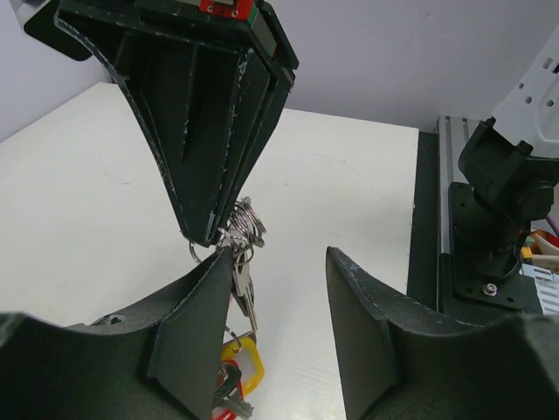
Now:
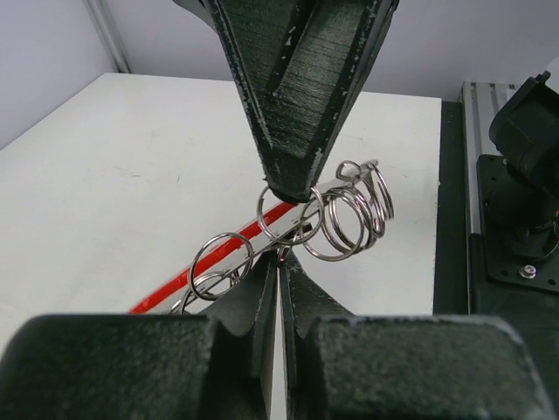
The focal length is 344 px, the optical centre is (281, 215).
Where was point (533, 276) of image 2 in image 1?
[494, 293]
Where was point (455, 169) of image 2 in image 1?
[429, 194]
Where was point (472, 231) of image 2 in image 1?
[442, 251]
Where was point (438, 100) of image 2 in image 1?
[416, 130]
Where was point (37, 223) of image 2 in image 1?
[23, 225]
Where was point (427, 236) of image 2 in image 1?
[401, 254]
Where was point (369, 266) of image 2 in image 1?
hidden
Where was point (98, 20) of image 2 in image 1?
hidden
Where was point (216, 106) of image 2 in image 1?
hidden
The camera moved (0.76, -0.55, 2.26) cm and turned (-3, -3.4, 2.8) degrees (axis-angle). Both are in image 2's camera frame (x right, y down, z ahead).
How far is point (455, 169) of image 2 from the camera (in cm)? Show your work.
Match in image 1: (429, 194)
Lens distortion: small
Corrected for the turn = (429, 194) rotated by (3, 3.4, -2.8) degrees = (453, 167)
Shift in x = 453 - 455 = -2 px, too small to triangulate
Depth by eye: about 45.2 cm
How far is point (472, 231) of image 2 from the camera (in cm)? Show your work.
Match in image 1: (442, 251)
Lens distortion: small
Corrected for the turn = (442, 251) rotated by (3, 3.4, -2.8) degrees = (468, 225)
Shift in y = 225 - 231 = -6 px, too small to triangulate
Depth by eye: about 37.5 cm
